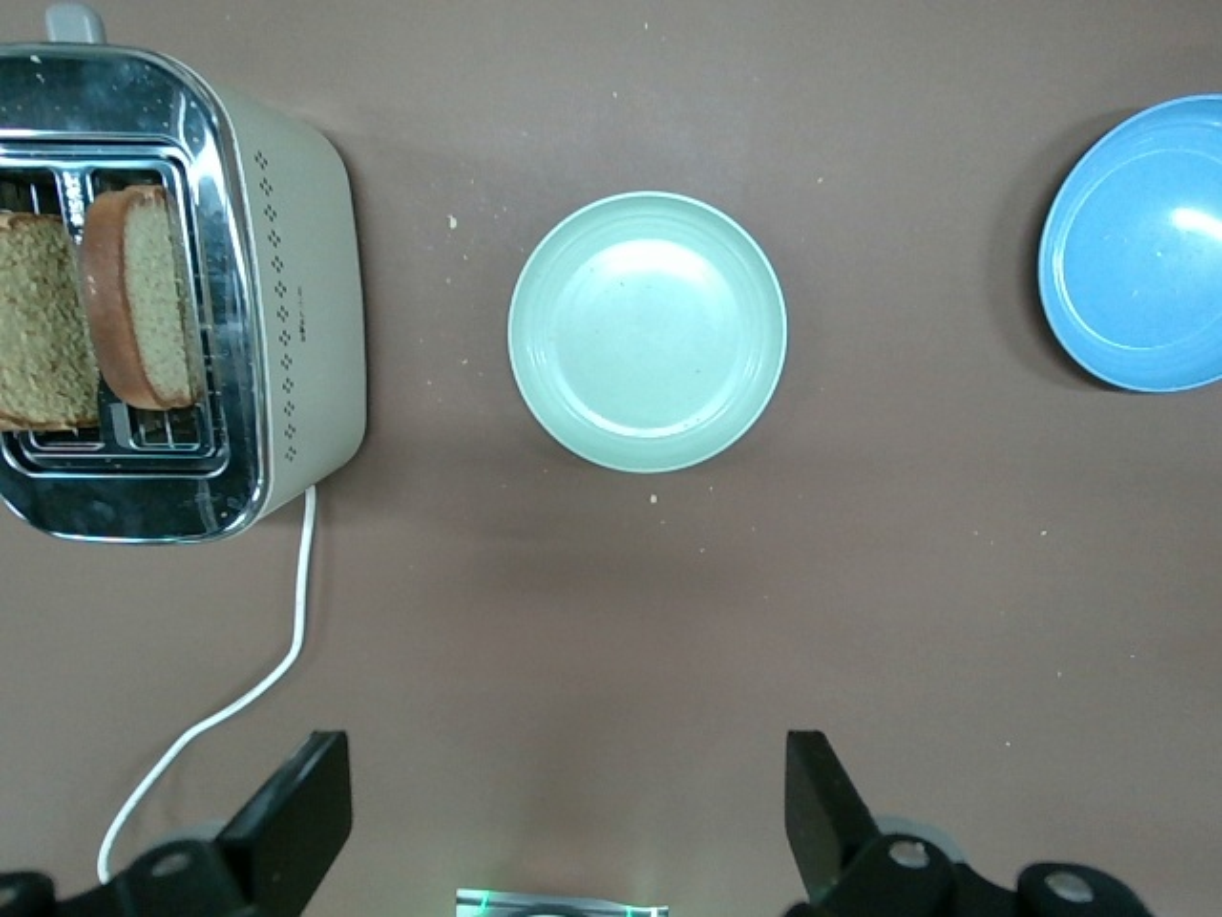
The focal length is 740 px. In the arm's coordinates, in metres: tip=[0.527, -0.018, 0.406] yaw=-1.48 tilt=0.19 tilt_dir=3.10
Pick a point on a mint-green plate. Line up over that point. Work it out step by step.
Mint-green plate: pixel (648, 333)
Going straight down, the gripper lands at: (615, 402)
Offset right in the picture ≈ 0.025 m
Offset up in the picture ≈ 0.051 m
Picture right, in the arm's axes = (cos(yaw), sin(yaw)) = (cos(-1.48), sin(-1.48)) = (0.091, -0.996)
Picture up, in the arm's axes = (-sin(yaw), cos(yaw)) = (0.996, 0.091)
Move = offset right × picture right + offset up × picture up = 0.025 × (0.091, -0.996) + 0.051 × (0.996, 0.091) = (0.053, -0.020) m
Goal = tip + move = (0.527, -0.018) + (0.053, -0.020) = (0.580, -0.038) m
Distance to move = √(0.053² + (-0.020)²) = 0.057 m
Lined up already (within 0.02 m)? 0.057 ≥ 0.02, so no
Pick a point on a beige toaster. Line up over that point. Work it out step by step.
Beige toaster: pixel (296, 287)
Going straight down, the gripper lands at: (615, 402)
Offset right in the picture ≈ -0.178 m
Offset up in the picture ≈ 0.093 m
Picture right, in the arm's axes = (cos(yaw), sin(yaw)) = (cos(-1.48), sin(-1.48)) = (0.091, -0.996)
Picture up, in the arm's axes = (-sin(yaw), cos(yaw)) = (0.996, 0.091)
Move = offset right × picture right + offset up × picture up = -0.178 × (0.091, -0.996) + 0.093 × (0.996, 0.091) = (0.076, 0.186) m
Goal = tip + move = (0.527, -0.018) + (0.076, 0.186) = (0.603, 0.168) m
Distance to move = √(0.076² + 0.186²) = 0.201 m
Lined up already (within 0.02 m)? 0.201 ≥ 0.02, so no
